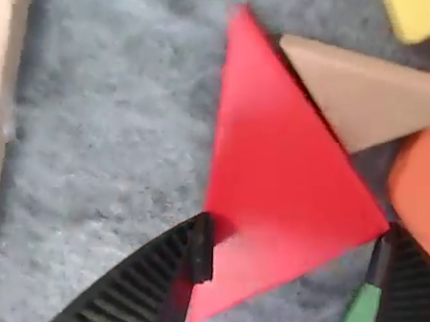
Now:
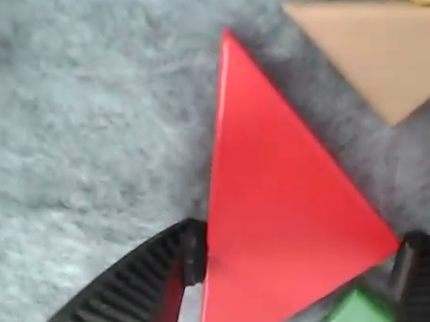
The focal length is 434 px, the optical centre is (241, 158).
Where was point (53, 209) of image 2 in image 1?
[93, 220]
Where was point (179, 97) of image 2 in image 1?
[200, 110]
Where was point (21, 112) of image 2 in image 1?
[67, 134]
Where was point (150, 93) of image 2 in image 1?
[176, 110]
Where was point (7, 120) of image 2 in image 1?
[54, 141]
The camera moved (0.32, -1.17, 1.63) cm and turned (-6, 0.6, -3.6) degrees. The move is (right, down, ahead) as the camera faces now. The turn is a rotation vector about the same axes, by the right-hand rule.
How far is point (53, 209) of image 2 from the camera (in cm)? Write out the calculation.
Same point in image 1: (93, 220)
Lens distortion: small
With the camera's turn undone = (93, 220) rotated by (6, -0.6, 3.6) degrees = (87, 165)
Shift in y = 165 - 209 = -44 px
Pixels from centre = 165 - 158 = 7 px
Depth = (focal length · move down - pixels from centre · move ahead) / shift = (434 · (-1.17) - 7 · 1.63) / (-44) = (-507.78 - 11.41) / (-44) = -519.19 / (-44) = 11.8 cm
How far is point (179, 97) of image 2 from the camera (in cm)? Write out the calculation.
Same point in image 1: (200, 110)
Lens distortion: small
With the camera's turn undone = (200, 110) rotated by (6, -0.6, 3.6) degrees = (199, 61)
Shift in y = 61 - 97 = -36 px
Pixels from centre = 61 - 158 = -97 px
Depth = (focal length · move down - pixels from centre · move ahead) / shift = (434 · (-1.17) - (-97) · 1.63) / (-36) = (-507.78 - (-158.11)) / (-36) = -349.67 / (-36) = 9.7 cm
